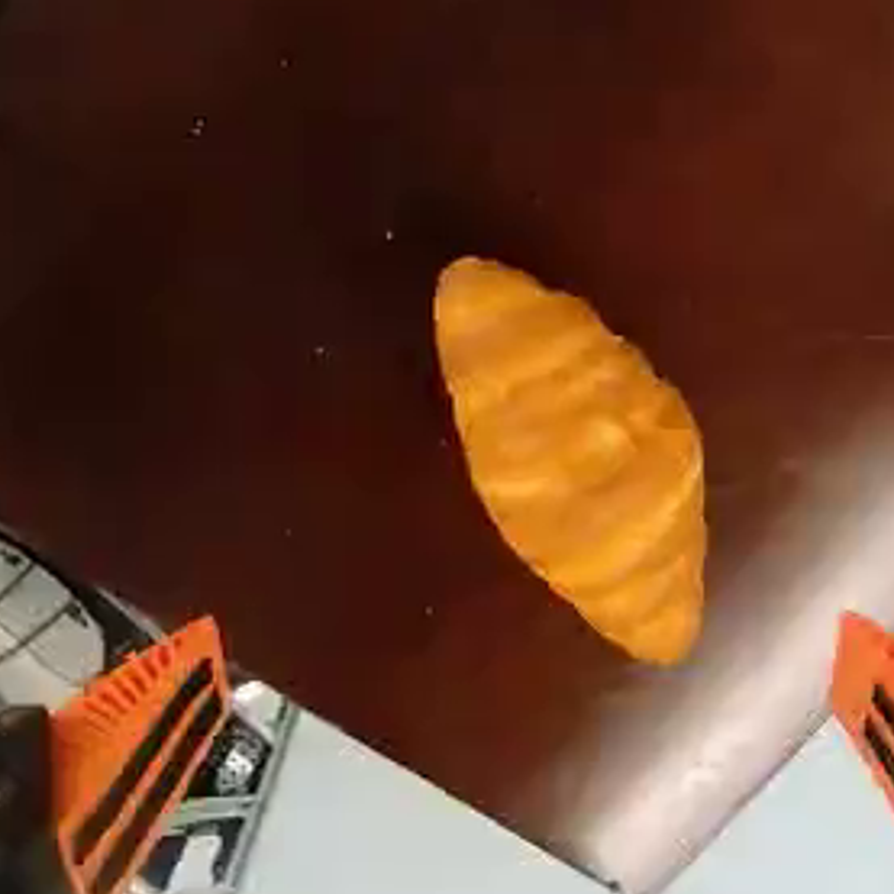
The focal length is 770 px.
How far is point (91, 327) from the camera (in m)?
0.236
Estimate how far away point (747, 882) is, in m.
1.270
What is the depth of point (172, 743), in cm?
15.5
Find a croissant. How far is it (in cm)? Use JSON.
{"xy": [585, 459], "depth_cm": 21.4}
